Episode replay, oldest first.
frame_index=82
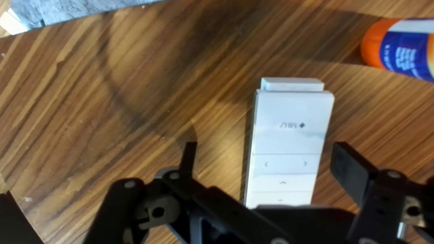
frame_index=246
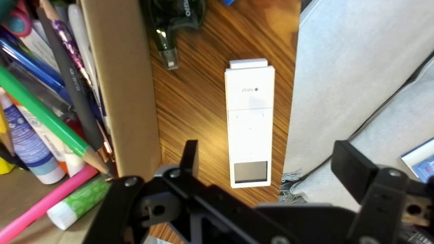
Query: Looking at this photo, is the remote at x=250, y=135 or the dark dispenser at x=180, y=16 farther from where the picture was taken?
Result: The remote is more distant.
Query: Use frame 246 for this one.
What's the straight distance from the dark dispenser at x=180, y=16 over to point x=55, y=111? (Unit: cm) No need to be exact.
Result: 12 cm
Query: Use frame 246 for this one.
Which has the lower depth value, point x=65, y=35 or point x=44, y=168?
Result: Should be point x=65, y=35.
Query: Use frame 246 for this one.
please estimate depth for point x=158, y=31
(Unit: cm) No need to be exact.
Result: Estimated at 20 cm.
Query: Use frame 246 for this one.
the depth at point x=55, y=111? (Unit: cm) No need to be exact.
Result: About 18 cm.
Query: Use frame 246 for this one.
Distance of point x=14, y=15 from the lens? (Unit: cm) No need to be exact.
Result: 15 cm from the camera.
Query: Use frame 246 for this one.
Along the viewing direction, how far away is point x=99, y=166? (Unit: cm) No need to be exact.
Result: It's 16 cm away.
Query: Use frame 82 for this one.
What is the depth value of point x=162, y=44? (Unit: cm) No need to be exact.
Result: Its depth is about 14 cm.
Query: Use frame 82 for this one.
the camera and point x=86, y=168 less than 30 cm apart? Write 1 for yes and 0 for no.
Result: 1
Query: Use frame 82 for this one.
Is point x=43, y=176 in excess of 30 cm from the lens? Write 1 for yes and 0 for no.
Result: 0
